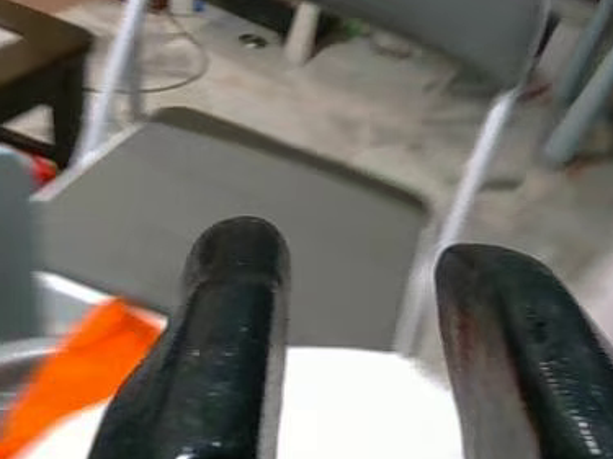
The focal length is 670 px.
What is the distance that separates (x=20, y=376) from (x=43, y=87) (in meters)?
0.60

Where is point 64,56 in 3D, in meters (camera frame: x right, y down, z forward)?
(-0.302, -0.216, 0.823)

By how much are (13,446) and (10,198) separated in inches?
5.88

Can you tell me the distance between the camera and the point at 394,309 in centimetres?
63.3

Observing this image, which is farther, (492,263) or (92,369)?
(92,369)

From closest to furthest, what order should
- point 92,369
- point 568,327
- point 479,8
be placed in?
point 568,327, point 92,369, point 479,8

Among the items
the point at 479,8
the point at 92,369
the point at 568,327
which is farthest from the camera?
the point at 479,8

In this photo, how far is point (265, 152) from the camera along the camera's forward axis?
80.6 cm

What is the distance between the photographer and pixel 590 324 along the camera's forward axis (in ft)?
0.23

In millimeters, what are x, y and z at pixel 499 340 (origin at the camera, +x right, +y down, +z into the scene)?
(21, 12, 71)

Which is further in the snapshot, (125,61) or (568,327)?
(125,61)

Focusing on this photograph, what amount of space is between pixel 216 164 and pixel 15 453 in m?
0.54

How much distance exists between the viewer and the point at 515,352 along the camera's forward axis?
68 mm

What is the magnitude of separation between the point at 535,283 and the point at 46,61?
827mm

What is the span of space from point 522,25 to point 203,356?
2.234ft

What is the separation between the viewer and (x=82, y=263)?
585 mm

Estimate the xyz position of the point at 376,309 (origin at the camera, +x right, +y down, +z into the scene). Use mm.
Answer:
(67, 78, 627)

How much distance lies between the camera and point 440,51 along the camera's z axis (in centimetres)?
69.5

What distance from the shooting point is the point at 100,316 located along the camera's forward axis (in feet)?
0.99

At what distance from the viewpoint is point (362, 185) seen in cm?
80.3

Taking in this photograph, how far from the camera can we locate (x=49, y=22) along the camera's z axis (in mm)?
865

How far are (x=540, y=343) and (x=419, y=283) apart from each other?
24.24 inches

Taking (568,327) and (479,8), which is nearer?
(568,327)
